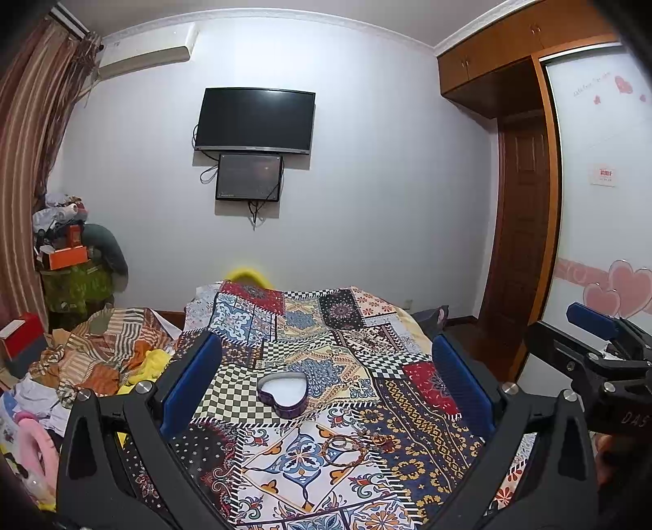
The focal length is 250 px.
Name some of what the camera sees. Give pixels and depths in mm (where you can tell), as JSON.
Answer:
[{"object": "patchwork bedspread", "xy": [285, 325], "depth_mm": 813}, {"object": "thin brown bracelet", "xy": [341, 445]}, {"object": "cluttered stand", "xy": [69, 269]}, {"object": "wooden door", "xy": [521, 245], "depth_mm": 1592}, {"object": "wall television", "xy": [255, 120], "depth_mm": 1310}, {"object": "heart-shaped purple box", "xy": [284, 394], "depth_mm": 413}]

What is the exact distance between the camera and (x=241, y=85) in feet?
4.23

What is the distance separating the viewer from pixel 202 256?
1.48 m

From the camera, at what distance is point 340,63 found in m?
1.39

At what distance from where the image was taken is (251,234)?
1.53 meters

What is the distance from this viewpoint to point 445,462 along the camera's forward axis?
0.728 feet

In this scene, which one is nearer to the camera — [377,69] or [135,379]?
[135,379]

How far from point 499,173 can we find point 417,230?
106.4 cm

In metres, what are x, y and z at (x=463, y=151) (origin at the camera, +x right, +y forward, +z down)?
(1.170, 1.759, -0.951)

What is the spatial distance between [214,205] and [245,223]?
0.24 metres

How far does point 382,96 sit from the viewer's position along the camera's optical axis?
59.58 inches

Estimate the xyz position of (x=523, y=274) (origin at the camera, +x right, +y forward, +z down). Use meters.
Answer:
(1.585, 1.565, 0.096)

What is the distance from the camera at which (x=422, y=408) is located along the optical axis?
1.239 ft

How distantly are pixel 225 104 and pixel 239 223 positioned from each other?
30.81 inches

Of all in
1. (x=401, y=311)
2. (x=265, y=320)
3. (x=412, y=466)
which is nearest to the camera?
(x=412, y=466)

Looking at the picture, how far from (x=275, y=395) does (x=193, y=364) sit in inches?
15.10

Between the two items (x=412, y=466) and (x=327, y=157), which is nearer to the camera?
(x=412, y=466)

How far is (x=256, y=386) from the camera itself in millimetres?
416
